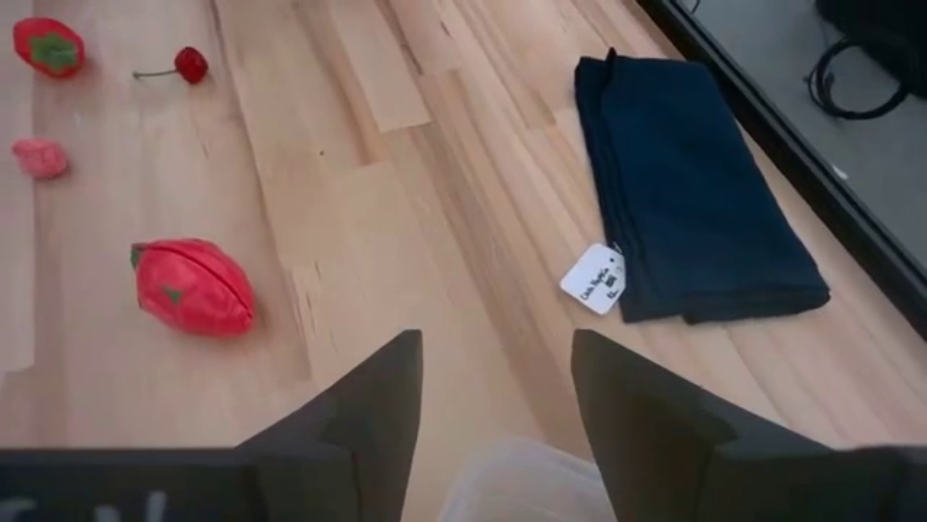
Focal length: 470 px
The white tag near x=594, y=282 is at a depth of 309mm.
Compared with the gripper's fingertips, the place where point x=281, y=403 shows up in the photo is lower.
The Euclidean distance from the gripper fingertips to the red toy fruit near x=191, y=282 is 201mm.
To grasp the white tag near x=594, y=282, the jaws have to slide right.
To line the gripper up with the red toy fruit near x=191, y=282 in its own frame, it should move 150mm left and 38mm down.
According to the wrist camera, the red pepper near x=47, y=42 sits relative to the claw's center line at 87mm up.
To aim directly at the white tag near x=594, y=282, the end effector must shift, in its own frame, down.
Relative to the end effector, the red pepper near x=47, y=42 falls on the left.
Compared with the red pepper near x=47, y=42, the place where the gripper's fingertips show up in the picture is lower.
